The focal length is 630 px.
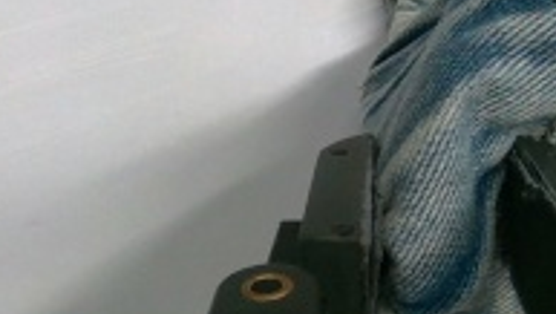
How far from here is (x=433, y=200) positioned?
0.094 m

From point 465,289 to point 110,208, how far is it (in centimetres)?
9.2

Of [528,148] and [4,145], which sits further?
[4,145]

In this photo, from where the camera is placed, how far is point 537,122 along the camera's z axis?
0.321ft

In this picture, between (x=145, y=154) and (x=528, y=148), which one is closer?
(x=528, y=148)

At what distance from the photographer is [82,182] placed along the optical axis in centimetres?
16.0

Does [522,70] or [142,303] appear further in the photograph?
[142,303]

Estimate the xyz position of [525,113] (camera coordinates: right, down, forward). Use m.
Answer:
(0.038, -0.007, 0.092)

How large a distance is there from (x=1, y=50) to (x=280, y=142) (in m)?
0.076

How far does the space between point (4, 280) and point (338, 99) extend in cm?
10.1

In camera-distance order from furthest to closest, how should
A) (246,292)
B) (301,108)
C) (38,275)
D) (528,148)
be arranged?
1. (301,108)
2. (38,275)
3. (528,148)
4. (246,292)

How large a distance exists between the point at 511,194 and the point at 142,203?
94mm

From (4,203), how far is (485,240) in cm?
10.9

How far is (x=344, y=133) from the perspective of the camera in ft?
0.614

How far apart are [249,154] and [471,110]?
8.9cm

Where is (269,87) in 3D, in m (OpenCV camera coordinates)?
(-0.002, -0.021, 0.191)

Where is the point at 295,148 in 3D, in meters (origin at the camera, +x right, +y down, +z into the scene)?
(0.006, -0.002, 0.180)

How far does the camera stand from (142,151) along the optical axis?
6.64 inches

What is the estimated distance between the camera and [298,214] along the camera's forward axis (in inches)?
6.59

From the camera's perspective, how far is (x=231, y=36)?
0.655ft

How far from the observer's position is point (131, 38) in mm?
189

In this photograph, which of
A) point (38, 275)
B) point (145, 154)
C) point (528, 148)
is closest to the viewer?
point (528, 148)

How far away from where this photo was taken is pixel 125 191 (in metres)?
0.161
